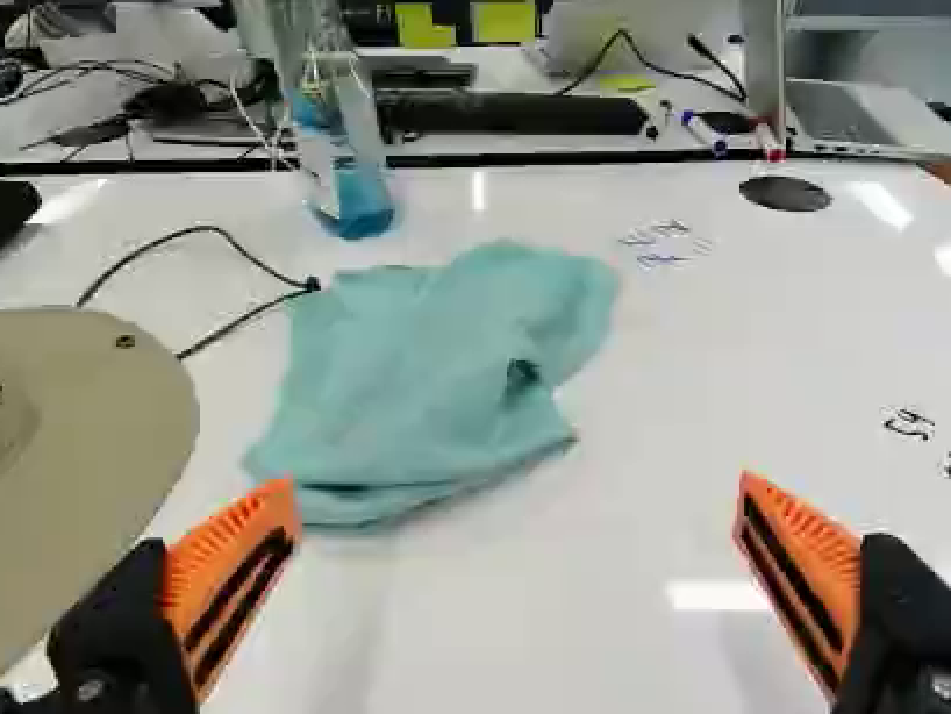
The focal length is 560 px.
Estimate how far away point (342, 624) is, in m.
0.233
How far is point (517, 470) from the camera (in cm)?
29.8
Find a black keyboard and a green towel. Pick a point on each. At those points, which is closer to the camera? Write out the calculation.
Black keyboard: at (531, 115), depth ≈ 69.9 cm
Green towel: at (419, 389), depth ≈ 30.5 cm
Depths: 30.5 < 69.9
Closer: green towel
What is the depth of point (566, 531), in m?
0.271
